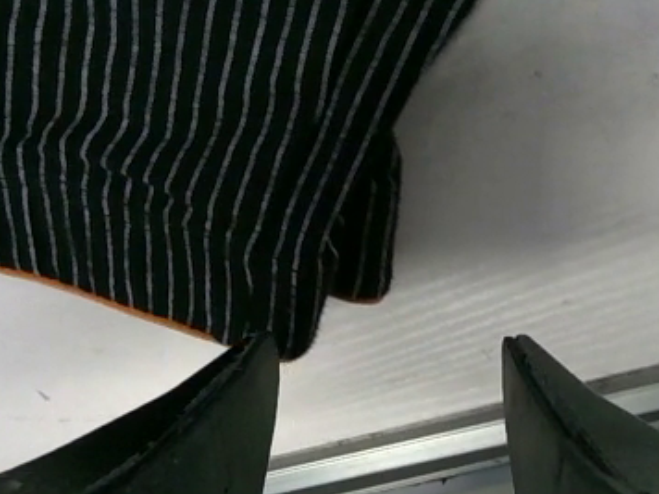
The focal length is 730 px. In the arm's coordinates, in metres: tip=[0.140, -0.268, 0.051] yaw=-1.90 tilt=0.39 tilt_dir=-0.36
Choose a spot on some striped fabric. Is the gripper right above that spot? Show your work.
Striped fabric: at (134, 41)
Spot straight below the gripper: (396, 268)
Gap right in the picture ≈ -0.055 m
Gap up in the picture ≈ 0.054 m
Picture right, in the arm's axes = (cos(yaw), sin(yaw)) = (cos(-1.90), sin(-1.90)) = (-0.323, -0.946)
Picture up, in the arm's axes = (-sin(yaw), cos(yaw)) = (0.946, -0.323)
Move = gap right × picture right + gap up × picture up = -0.055 × (-0.323, -0.946) + 0.054 × (0.946, -0.323) = (0.069, 0.035) m
Target = tip + move = (0.140, -0.268) + (0.069, 0.035) = (0.209, -0.233) m
Distance to move = √(0.069² + 0.035²) = 0.077 m
Lined up (within 0.02 m)? 0.077 ≥ 0.02, so no
